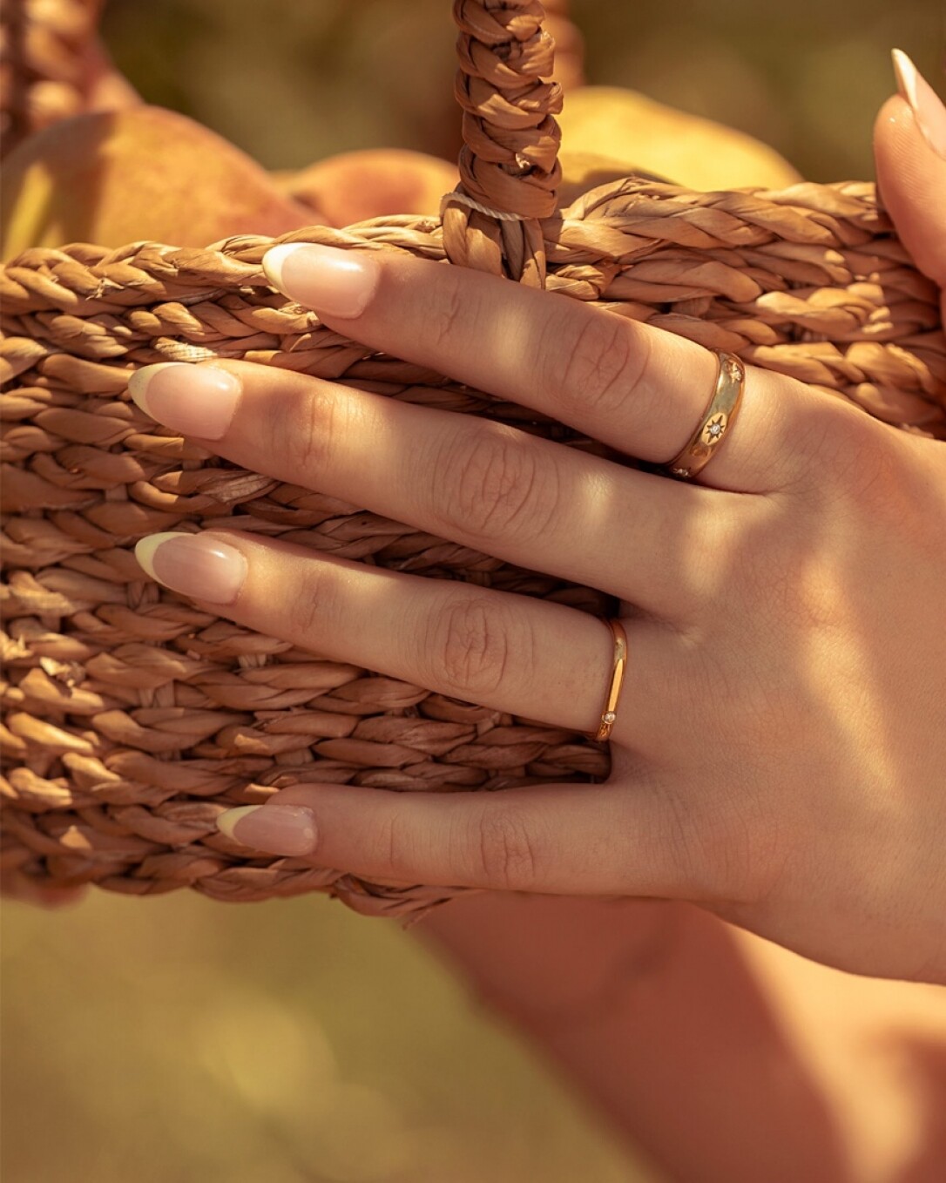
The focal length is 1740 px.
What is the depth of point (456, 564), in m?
0.26
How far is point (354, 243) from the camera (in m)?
0.24
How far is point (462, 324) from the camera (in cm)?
23.2
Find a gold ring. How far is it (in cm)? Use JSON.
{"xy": [712, 419], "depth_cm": 24.1}
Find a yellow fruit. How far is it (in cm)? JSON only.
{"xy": [660, 143], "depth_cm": 32.4}
